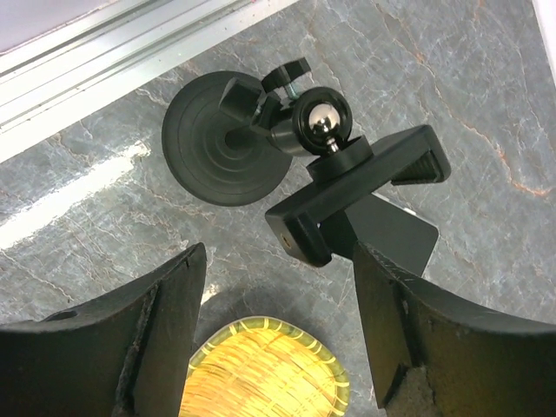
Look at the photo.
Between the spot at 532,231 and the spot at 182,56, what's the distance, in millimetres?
Roughly 469 millimetres in a straight line.
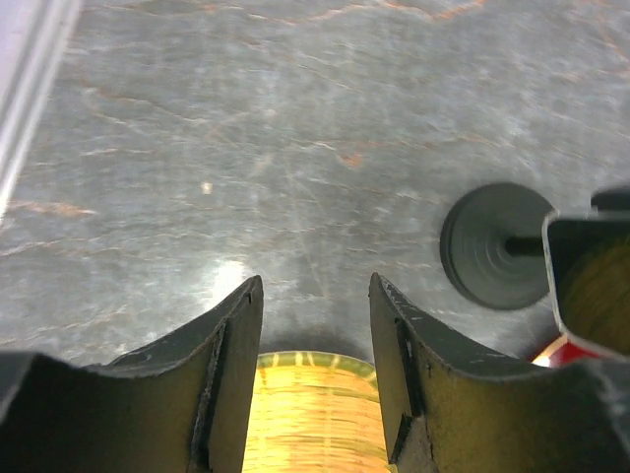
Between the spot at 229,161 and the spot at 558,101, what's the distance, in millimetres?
Roughly 307 millimetres in a straight line.
